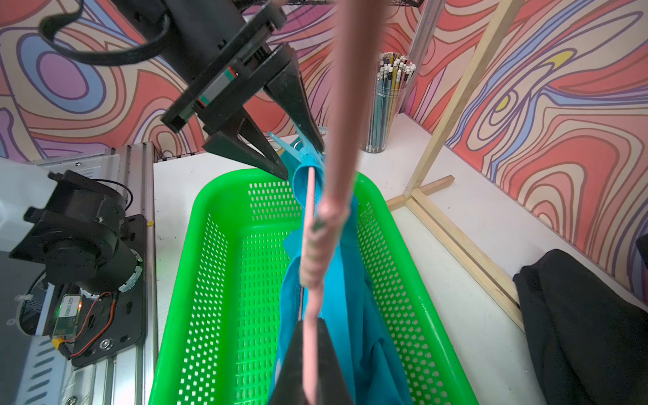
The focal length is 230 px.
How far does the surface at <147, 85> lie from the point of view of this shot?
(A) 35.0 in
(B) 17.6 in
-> (B) 17.6 in
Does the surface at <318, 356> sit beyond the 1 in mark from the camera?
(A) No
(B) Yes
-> (B) Yes
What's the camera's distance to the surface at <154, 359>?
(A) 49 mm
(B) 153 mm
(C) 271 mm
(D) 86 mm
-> (C) 271 mm
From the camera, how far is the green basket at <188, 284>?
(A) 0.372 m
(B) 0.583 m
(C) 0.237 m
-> (C) 0.237 m
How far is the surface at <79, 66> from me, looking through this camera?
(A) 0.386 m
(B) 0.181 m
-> (A) 0.386 m
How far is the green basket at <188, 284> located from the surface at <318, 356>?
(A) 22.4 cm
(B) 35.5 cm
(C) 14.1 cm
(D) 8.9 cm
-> (A) 22.4 cm
